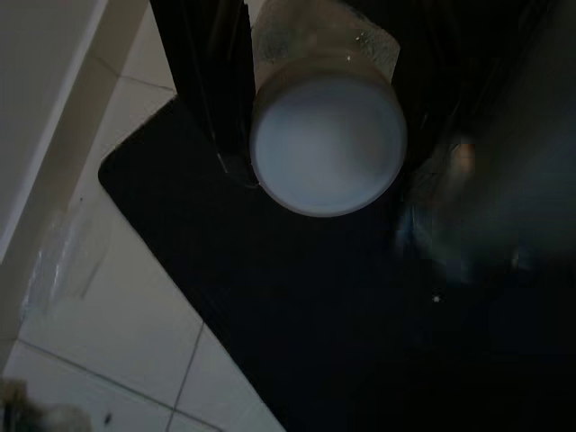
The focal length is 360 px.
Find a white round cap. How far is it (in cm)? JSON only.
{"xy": [328, 143], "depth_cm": 7.7}
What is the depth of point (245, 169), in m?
0.086
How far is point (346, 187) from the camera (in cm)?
8.2
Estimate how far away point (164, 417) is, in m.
0.686
